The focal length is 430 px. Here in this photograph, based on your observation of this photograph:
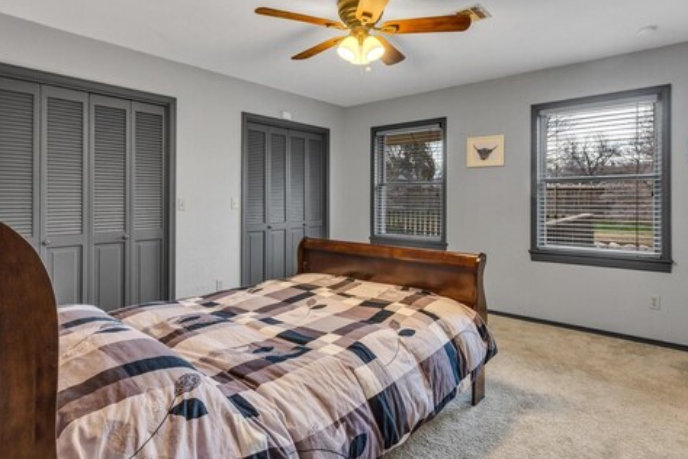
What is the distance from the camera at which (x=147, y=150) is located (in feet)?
12.3

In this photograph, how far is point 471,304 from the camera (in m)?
2.54

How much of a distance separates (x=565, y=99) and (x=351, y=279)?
2676 mm

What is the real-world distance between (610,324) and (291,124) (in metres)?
3.80

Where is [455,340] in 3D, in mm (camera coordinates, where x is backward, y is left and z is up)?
(-2195, -564, -560)

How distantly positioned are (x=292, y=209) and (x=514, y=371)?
9.91 feet

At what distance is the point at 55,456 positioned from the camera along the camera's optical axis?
37.3 inches

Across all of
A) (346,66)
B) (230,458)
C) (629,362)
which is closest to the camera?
(230,458)

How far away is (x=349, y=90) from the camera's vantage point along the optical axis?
4.85 metres

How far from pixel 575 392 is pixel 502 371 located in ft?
1.55

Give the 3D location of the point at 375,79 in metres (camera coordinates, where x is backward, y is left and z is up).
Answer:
(-4.39, -0.33, 1.58)

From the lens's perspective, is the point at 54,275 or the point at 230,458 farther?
the point at 54,275

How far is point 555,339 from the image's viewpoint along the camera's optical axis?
371 centimetres

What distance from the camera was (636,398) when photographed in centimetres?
267

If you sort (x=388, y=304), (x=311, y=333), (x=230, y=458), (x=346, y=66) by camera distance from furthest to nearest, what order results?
(x=346, y=66) > (x=388, y=304) > (x=311, y=333) > (x=230, y=458)

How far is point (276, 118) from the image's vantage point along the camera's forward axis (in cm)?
478

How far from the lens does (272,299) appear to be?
2.58 metres

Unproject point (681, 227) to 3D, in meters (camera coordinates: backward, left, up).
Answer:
(-3.42, -2.71, 0.02)

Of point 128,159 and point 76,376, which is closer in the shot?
point 76,376

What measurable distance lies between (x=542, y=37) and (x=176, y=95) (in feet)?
10.3

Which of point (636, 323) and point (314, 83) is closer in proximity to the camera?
point (636, 323)

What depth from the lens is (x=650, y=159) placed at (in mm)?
3570

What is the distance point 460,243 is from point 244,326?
3.16 meters
